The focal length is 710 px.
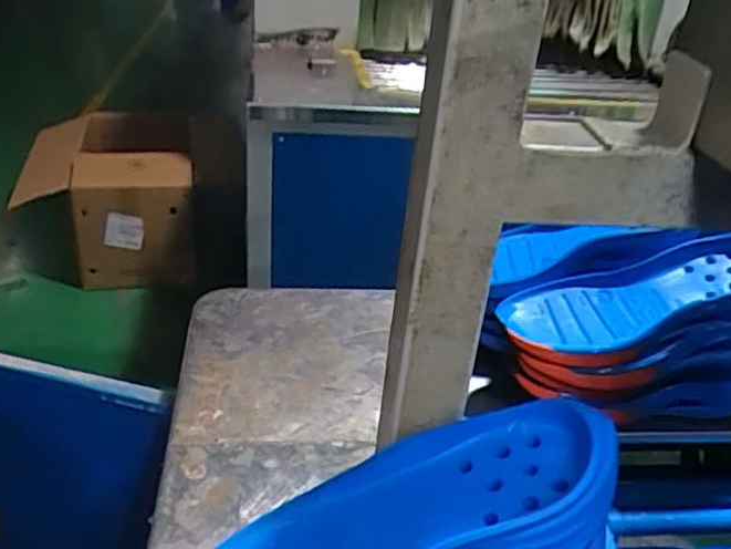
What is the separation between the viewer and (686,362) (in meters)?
0.584

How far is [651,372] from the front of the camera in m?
0.571

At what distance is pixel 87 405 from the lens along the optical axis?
0.724 metres

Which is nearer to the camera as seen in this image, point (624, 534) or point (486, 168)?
point (486, 168)

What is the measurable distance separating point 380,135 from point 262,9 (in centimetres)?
88.1

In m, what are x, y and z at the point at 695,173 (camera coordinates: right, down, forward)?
(0.153, -0.047, 0.331)

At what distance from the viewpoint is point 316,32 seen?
6.613ft

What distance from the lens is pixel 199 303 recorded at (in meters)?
0.741

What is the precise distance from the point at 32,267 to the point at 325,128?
135.2 cm

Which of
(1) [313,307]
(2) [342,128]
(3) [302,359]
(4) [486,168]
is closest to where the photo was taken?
(4) [486,168]

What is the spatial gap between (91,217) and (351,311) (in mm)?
1597

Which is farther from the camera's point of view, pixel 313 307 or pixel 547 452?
pixel 313 307

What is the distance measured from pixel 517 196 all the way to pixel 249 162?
1.319 m

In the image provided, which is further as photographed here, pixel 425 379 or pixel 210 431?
pixel 210 431

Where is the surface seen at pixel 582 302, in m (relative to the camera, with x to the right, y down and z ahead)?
(0.189, 0.025, 0.621)

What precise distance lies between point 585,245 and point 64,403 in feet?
1.776

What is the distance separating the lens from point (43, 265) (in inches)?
91.51

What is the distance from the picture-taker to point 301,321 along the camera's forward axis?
0.724 meters

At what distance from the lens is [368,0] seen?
7.488 feet

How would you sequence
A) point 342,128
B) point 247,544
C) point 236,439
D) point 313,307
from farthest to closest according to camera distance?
point 342,128 > point 313,307 > point 236,439 > point 247,544

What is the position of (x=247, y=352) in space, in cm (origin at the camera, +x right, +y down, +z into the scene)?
(-11.3, 7.5, 67.7)

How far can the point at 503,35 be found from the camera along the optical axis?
28.8cm

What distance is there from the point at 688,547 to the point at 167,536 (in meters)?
0.421
